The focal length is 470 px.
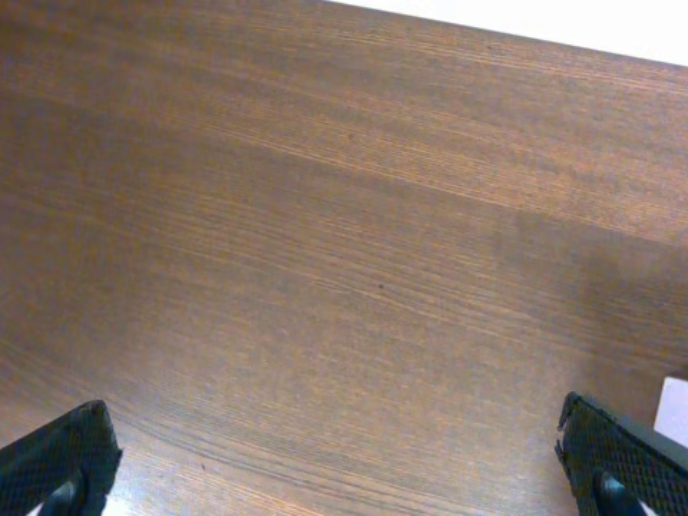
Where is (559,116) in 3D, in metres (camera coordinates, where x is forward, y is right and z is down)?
(0.391, 0.182, -0.119)

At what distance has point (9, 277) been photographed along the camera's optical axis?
433 mm

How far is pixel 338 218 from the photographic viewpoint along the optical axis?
403mm

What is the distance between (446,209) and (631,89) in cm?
18.5

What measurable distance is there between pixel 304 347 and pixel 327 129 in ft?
0.628

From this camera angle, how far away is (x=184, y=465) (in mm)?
393

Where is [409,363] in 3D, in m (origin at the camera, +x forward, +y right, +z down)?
(0.382, 0.053, 0.086)

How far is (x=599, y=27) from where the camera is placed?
0.383 metres

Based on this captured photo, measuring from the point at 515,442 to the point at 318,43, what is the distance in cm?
38.1

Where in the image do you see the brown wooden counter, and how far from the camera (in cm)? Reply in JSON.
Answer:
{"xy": [314, 215], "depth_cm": 40.6}

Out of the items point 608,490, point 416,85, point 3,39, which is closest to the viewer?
point 608,490

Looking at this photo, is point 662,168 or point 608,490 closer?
point 608,490

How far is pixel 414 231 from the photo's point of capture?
15.50 inches

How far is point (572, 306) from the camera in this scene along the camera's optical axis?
37.2 cm

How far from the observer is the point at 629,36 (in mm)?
381

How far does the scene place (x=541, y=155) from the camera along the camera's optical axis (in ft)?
1.276

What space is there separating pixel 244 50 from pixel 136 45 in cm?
10.9
